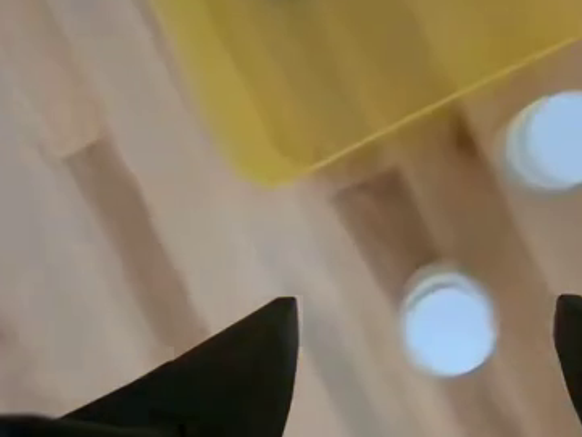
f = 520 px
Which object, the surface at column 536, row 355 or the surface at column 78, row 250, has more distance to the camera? My answer is the surface at column 78, row 250.
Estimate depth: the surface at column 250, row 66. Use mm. 286mm.
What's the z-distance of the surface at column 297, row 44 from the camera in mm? Roughly 280mm.
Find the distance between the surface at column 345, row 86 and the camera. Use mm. The depth is 275mm.
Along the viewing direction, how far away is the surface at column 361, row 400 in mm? Its depth is about 277mm.
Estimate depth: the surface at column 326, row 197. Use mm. 279mm, roughly.
